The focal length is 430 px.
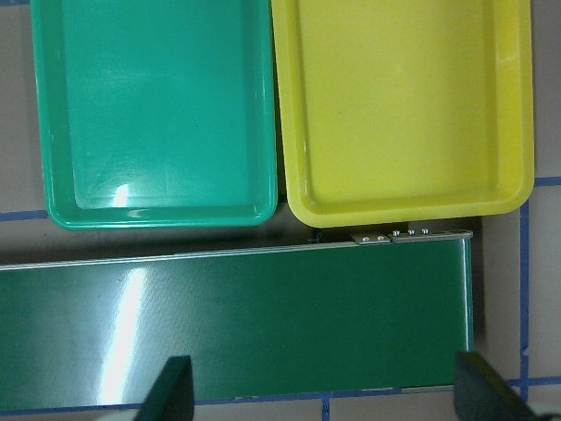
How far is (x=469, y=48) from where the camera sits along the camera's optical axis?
1.527 ft

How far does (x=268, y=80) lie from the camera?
453 millimetres

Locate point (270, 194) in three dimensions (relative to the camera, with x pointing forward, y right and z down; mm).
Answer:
(466, -10, -17)

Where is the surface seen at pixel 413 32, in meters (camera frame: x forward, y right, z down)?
(0.466, 0.145, -0.194)

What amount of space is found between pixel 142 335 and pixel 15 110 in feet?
0.96

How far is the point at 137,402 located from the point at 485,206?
1.382 feet

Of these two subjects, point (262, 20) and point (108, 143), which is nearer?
point (262, 20)

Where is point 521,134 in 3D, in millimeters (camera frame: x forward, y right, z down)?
(445, 252, -80)

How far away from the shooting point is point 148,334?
443 mm

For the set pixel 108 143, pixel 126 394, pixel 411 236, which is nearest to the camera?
pixel 411 236

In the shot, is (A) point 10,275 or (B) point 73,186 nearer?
(A) point 10,275

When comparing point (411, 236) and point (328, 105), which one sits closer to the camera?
point (411, 236)

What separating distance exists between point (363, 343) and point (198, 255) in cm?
18.9

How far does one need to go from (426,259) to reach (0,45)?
0.52 m

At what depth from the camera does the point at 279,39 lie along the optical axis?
0.44 meters

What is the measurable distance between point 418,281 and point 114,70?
0.40m

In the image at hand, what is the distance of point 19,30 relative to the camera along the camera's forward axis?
479 millimetres

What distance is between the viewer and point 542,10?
45.9 cm

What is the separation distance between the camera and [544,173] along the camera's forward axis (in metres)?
0.48

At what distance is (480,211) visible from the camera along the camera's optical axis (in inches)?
17.97

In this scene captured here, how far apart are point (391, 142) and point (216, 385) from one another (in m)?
0.32

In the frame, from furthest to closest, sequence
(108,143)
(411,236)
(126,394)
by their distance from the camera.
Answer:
(108,143) → (126,394) → (411,236)

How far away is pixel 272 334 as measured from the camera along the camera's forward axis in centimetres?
43.7
